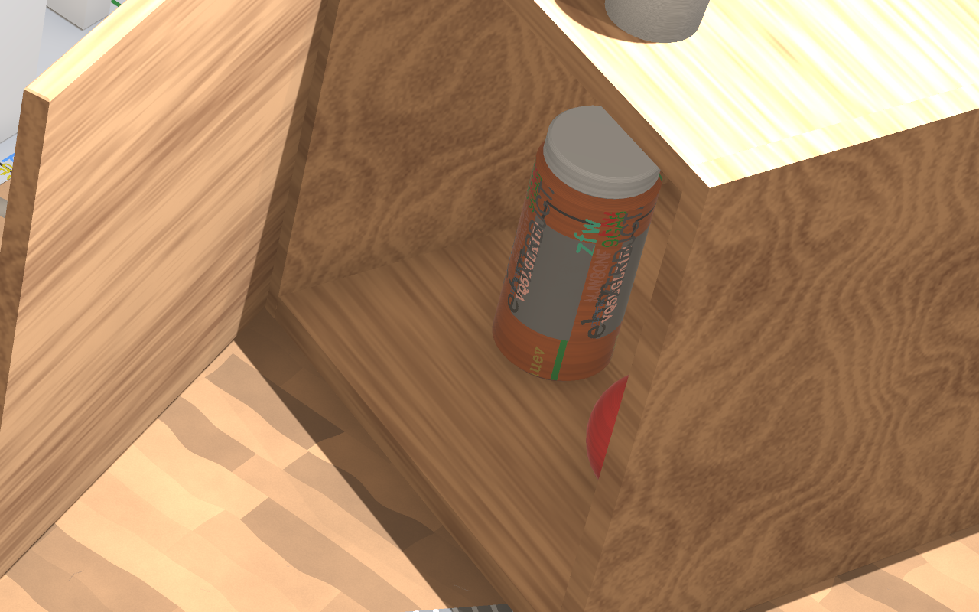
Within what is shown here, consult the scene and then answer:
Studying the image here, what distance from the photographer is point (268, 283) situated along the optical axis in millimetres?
2194

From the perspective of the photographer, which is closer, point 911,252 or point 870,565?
point 911,252

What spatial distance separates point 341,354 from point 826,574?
292 mm

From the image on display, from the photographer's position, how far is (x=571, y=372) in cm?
217.7

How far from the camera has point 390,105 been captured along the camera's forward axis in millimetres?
2142

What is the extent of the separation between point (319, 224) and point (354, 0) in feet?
0.524

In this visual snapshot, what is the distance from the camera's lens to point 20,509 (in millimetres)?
1997

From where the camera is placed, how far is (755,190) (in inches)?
72.79

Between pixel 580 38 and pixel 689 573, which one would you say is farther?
pixel 689 573

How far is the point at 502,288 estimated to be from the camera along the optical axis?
85.86 inches

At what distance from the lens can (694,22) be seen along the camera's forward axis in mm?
1903

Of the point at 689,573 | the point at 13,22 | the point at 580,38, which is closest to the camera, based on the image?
the point at 580,38

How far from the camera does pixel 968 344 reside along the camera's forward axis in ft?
6.746

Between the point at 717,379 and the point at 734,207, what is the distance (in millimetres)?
122

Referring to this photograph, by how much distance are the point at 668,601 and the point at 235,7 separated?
38.8cm

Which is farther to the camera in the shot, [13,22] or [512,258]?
[13,22]

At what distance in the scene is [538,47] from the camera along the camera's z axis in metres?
2.183

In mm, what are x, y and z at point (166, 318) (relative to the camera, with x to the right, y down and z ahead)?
(-169, 7, 2066)

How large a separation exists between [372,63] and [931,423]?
1.160ft

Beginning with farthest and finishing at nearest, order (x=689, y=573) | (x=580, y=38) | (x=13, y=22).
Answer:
(x=13, y=22), (x=689, y=573), (x=580, y=38)

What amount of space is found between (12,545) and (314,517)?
17.4 centimetres

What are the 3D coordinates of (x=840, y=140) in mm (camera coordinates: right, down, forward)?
(167, -79, 1872)

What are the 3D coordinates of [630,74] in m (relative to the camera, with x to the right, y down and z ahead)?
(0.067, -0.110, 1.880)
